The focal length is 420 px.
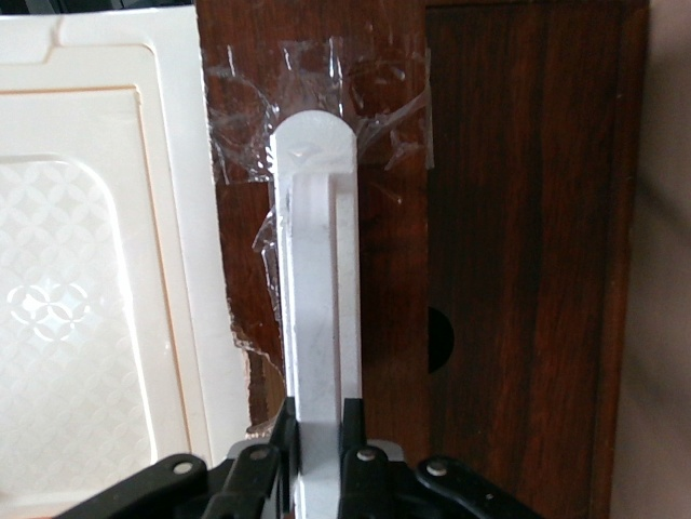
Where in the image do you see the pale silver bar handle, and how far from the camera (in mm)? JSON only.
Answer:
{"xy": [316, 271], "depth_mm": 121}

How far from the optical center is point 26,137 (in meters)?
0.213

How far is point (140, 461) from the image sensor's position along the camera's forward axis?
0.258 m

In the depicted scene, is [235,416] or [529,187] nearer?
[529,187]

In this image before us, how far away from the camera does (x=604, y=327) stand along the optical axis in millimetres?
229

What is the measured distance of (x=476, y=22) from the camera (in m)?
0.197

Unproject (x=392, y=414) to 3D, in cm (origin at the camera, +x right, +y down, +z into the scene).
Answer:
(1.8, 6.1, 17.2)

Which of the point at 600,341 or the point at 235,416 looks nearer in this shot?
the point at 600,341

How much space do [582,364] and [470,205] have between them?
112 millimetres

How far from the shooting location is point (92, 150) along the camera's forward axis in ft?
0.706

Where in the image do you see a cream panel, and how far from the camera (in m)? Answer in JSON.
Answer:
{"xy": [86, 271], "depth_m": 0.230}

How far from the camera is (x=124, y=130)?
213 mm

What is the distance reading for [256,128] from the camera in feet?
0.478

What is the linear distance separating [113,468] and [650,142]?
0.354m

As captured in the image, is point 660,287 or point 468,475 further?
point 660,287

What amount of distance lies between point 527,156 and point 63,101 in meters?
0.235

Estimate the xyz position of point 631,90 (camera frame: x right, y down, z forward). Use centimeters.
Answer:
(14.0, -8.7, 20.6)

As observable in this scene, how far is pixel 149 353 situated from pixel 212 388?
0.135ft

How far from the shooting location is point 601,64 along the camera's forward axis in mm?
203
